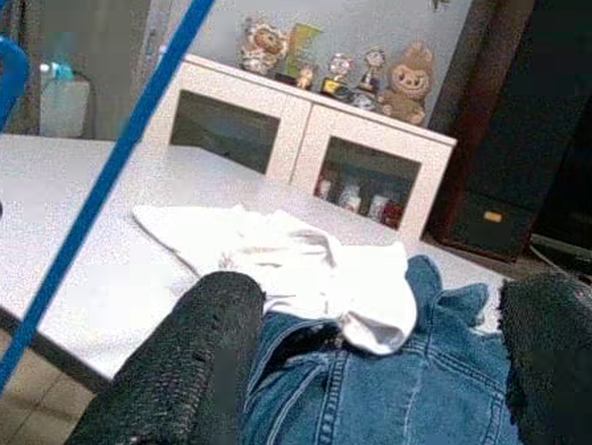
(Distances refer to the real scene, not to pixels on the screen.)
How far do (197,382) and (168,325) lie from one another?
0.047 feet

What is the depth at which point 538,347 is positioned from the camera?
8.3cm

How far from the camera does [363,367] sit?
37.2 centimetres

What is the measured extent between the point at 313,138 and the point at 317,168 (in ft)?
0.249

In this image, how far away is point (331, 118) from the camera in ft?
4.235

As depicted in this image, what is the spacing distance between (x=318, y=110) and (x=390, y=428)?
3.425ft

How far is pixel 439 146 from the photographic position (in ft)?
4.269

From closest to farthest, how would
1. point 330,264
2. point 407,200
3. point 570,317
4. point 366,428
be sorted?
1. point 570,317
2. point 366,428
3. point 330,264
4. point 407,200

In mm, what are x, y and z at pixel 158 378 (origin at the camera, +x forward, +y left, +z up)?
(66, 17, -19)

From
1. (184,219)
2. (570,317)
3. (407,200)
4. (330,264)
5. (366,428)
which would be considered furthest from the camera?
(407,200)

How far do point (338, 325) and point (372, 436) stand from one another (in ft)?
0.303

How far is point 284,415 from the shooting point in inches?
11.26

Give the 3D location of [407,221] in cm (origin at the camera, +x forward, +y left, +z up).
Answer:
(135.7, -28.8, 0.1)

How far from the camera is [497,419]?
368 mm

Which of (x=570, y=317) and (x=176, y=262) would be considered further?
(x=176, y=262)

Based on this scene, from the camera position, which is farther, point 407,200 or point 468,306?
point 407,200

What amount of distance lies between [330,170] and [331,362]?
3.394 ft

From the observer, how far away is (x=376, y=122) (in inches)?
50.81

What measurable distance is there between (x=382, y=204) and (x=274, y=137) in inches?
12.96

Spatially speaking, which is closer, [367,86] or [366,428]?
[366,428]

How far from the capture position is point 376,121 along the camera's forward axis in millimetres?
1290

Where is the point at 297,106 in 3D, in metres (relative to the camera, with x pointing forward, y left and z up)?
(1.285, -0.006, 0.275)

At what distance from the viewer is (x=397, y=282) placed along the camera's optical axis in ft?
1.465
